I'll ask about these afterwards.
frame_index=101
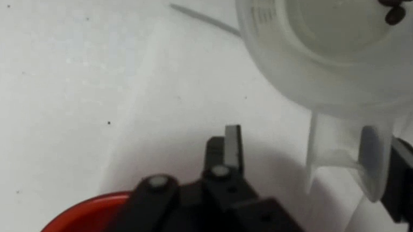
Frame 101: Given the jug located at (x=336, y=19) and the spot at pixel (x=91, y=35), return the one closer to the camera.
the jug located at (x=336, y=19)
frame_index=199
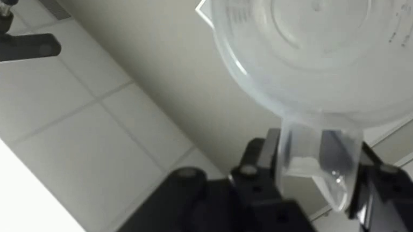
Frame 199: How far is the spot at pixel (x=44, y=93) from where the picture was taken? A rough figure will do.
2215 mm
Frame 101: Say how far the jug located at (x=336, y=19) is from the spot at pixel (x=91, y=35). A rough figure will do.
145 mm
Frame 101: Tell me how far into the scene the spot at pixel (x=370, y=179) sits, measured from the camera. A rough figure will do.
154 mm
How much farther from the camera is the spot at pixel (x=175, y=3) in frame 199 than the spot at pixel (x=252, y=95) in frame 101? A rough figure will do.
2044 mm
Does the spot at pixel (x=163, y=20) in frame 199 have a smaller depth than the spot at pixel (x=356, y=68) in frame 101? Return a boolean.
false
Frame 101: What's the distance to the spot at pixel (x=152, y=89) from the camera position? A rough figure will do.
244 mm
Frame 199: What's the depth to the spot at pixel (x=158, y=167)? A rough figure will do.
2433 mm
